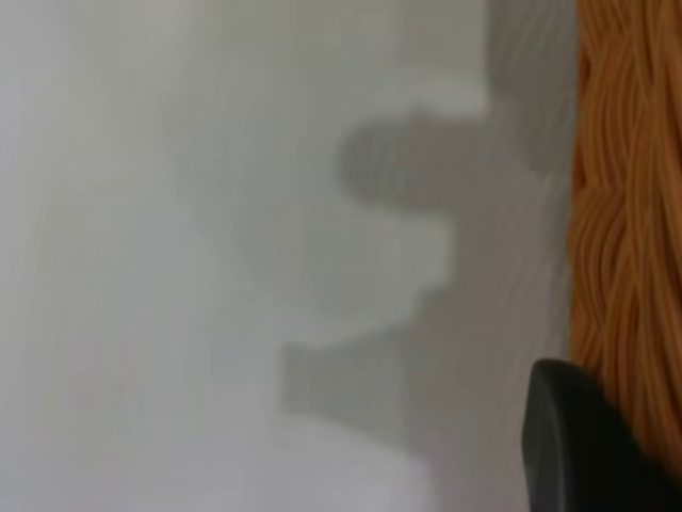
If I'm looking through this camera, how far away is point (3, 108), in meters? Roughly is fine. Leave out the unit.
0.23
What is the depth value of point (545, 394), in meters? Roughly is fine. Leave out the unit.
0.12
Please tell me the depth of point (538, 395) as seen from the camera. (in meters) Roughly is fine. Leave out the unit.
0.12
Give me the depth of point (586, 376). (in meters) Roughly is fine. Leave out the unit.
0.12
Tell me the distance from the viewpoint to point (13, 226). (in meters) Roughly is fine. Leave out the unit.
0.23
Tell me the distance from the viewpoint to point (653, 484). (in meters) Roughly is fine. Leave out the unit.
0.09
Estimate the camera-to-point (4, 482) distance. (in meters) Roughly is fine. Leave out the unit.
0.24
